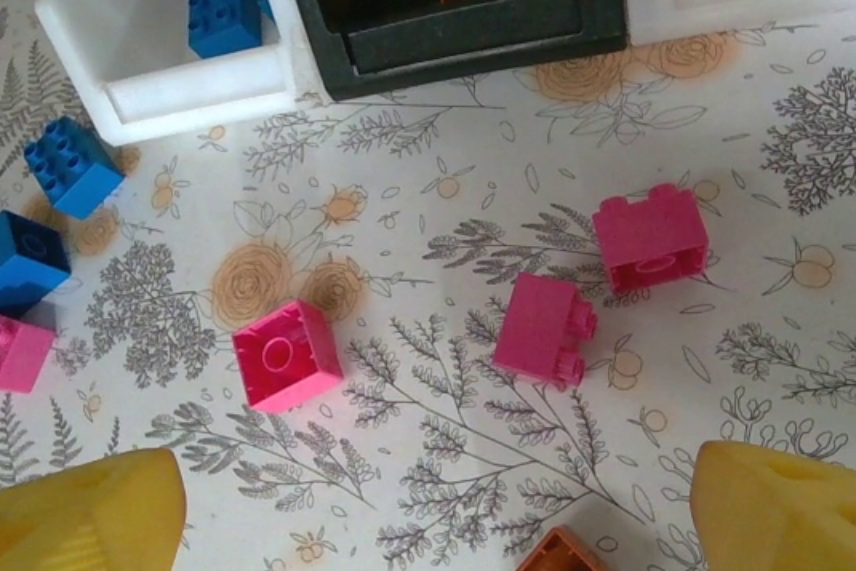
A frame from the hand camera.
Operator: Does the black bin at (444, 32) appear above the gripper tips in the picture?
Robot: Yes.
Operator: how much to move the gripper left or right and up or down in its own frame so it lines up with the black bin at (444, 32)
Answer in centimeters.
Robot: In the gripper's frame, pointing the fingers straight at the black bin at (444, 32) calls for a shift of 1 cm right and 4 cm up.
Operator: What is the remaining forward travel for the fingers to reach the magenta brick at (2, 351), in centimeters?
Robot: The magenta brick at (2, 351) is 17 cm ahead.
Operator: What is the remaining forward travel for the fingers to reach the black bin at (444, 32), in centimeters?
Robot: The black bin at (444, 32) is 18 cm ahead.
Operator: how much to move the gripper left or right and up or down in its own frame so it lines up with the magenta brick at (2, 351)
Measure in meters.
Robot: The gripper should go 0.20 m left and 0.10 m down.
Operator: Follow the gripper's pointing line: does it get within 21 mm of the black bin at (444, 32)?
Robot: No
